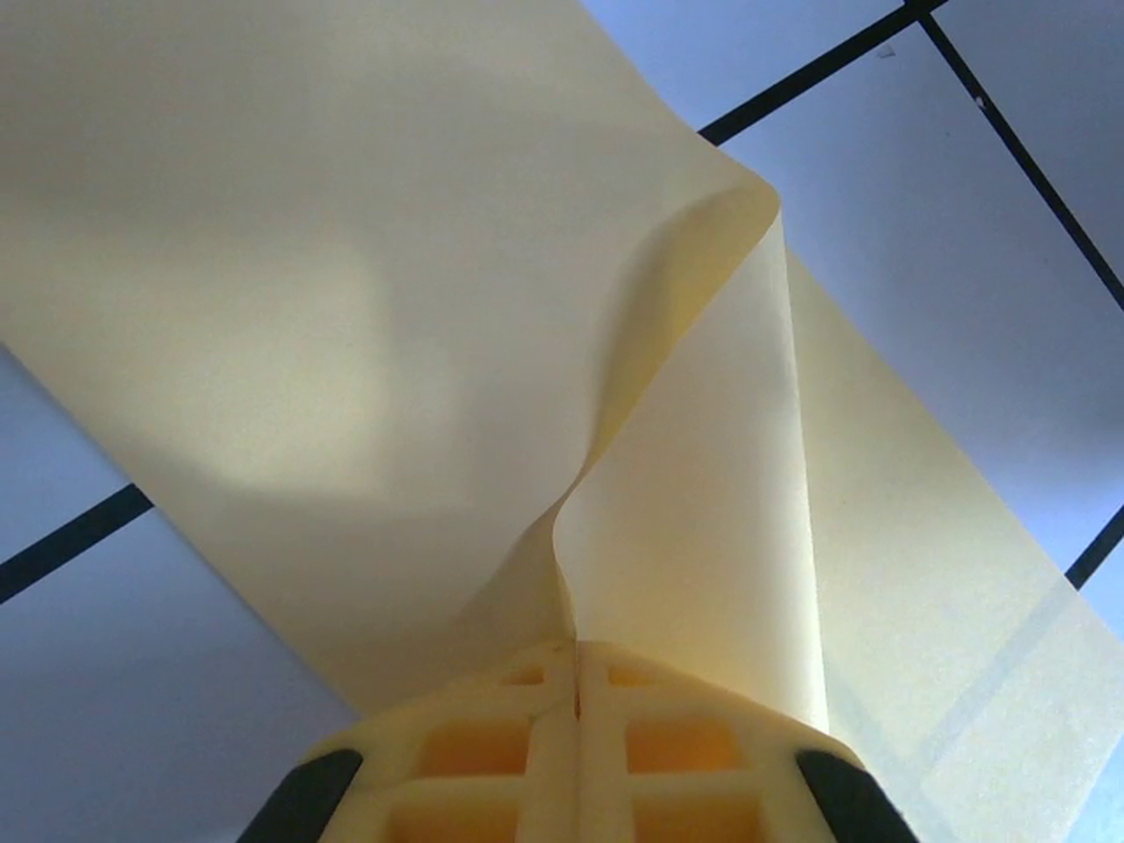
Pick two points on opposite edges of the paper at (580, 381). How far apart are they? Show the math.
True size ≈ 10.2 cm
Opposite edges: (294, 649), (776, 199)
Size in pixels = √((776 − 294)² + (649 − 199)²) = 659 px
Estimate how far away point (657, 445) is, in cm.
10.4
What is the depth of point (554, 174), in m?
0.11
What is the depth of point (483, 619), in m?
0.09
